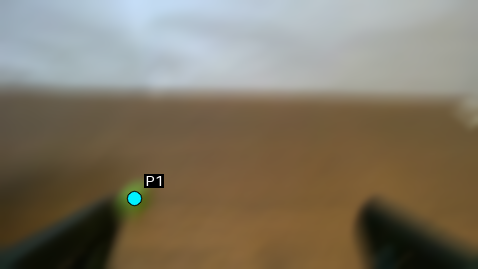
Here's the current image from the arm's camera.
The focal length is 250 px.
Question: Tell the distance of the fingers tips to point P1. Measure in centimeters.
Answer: My estimate: 24.5 centimeters.

